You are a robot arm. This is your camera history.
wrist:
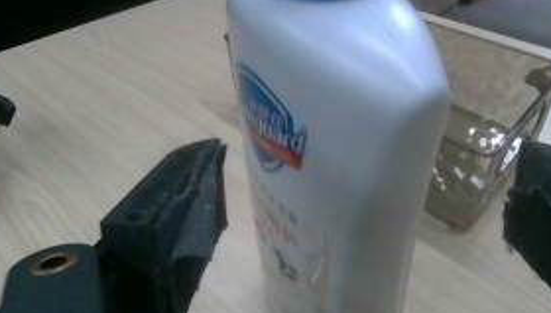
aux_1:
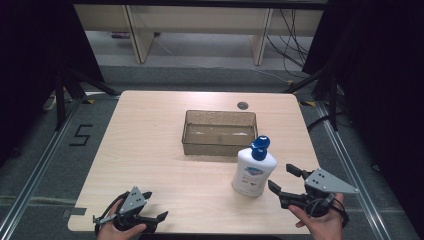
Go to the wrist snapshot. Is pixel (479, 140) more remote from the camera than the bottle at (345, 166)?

yes

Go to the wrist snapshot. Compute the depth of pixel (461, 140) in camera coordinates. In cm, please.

approximately 26.0 centimetres

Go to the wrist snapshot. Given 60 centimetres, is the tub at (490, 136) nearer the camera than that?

yes

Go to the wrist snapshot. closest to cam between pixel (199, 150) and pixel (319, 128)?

pixel (199, 150)

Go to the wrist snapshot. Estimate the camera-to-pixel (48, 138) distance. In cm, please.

approximately 42.7 centimetres

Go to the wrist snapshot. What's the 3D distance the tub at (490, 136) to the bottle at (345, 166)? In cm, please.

approximately 18.0 centimetres

